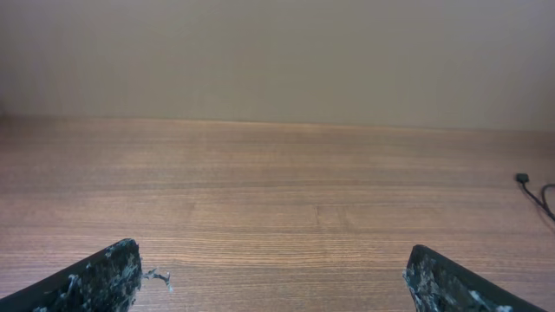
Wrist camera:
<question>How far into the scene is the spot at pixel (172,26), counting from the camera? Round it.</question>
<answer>52 centimeters</answer>
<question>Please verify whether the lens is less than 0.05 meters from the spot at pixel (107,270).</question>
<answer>No</answer>
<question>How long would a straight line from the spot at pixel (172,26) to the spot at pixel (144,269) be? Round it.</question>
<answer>43 centimeters</answer>
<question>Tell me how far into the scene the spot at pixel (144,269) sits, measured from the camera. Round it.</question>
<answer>28 centimeters</answer>
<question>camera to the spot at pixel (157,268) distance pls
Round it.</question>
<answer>28 centimeters</answer>
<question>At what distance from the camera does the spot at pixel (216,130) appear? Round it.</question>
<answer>57 centimeters</answer>
